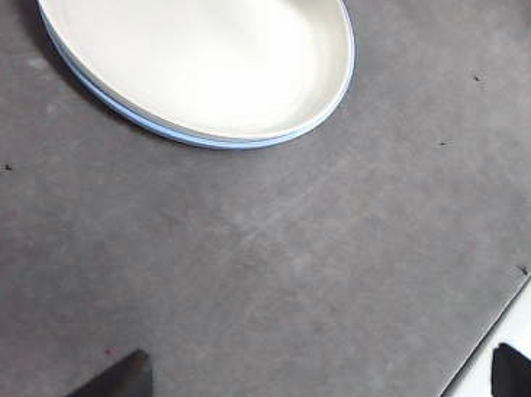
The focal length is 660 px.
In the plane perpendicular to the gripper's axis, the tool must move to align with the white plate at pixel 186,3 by 92 mm left and 45 mm up.
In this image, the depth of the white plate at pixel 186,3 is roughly 437 mm.
